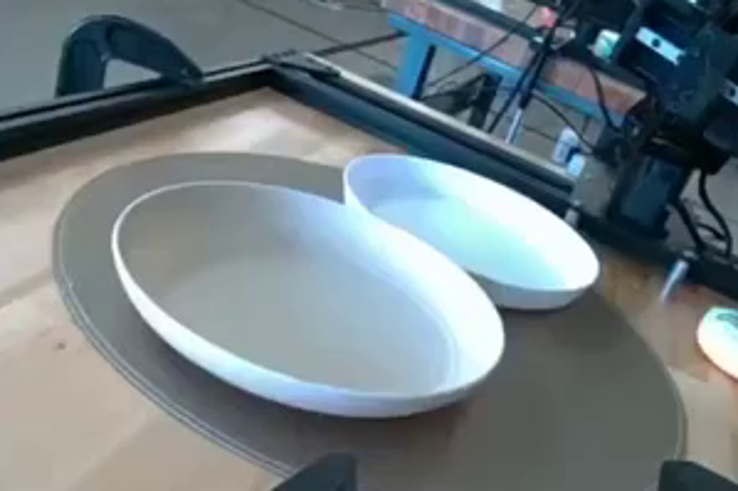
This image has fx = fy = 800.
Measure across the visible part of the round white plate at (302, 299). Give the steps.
Real span ≈ 18.9 cm
Edge pixels: (113, 240), (494, 362)
Span in the image = √((494 - 113)² + (362 - 240)²) = 400 px
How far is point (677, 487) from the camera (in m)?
0.100
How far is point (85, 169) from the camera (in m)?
0.480
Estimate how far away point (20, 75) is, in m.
2.888
